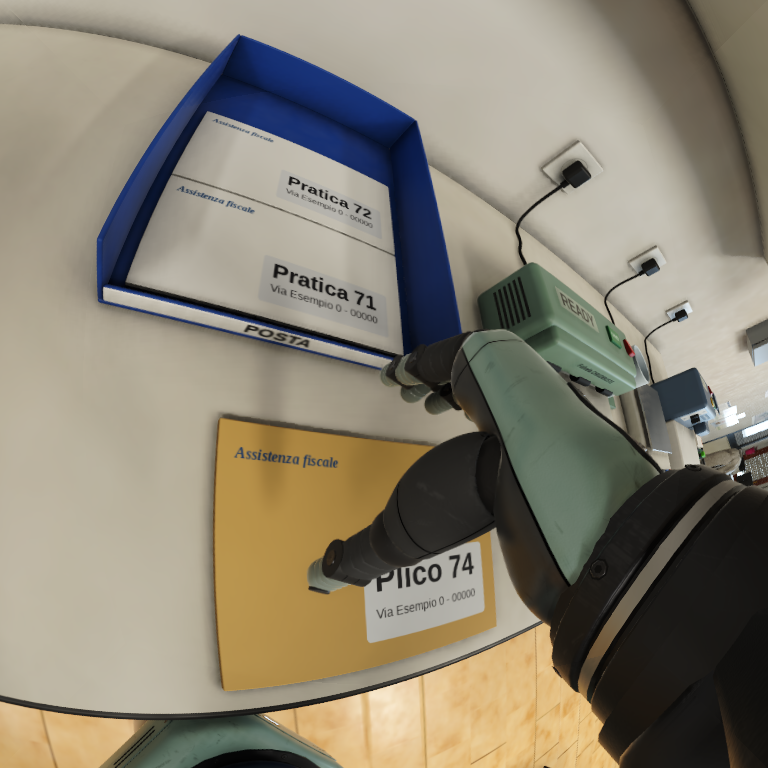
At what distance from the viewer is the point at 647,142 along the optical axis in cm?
44.1

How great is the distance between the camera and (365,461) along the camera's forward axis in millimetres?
261

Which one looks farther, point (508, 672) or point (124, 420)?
point (508, 672)

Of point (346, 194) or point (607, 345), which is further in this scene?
point (607, 345)

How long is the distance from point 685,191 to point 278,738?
39.86 inches

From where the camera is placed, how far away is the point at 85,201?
0.641ft

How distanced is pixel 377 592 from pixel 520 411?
0.192 metres

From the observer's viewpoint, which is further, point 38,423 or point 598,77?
point 598,77

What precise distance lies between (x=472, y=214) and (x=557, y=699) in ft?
7.666

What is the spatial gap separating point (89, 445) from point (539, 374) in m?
0.216

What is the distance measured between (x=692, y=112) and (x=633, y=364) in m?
0.447

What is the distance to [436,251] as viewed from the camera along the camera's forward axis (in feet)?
1.066

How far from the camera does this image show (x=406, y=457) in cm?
28.4

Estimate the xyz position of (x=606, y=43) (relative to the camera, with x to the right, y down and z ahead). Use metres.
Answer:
(0.296, -0.452, 0.301)

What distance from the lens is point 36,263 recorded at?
16.5 centimetres

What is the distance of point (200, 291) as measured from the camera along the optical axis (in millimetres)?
227

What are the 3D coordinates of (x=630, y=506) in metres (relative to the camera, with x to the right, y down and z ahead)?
(0.048, 0.024, 0.061)

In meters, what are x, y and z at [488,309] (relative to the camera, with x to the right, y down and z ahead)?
(0.116, -0.083, 0.409)

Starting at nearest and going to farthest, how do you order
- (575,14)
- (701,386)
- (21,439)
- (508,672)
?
(21,439), (575,14), (701,386), (508,672)

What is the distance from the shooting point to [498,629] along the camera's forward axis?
11.16 inches

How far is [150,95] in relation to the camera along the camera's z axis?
254 mm

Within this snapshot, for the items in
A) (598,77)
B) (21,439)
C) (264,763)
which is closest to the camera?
(21,439)

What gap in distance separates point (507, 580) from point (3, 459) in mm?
391
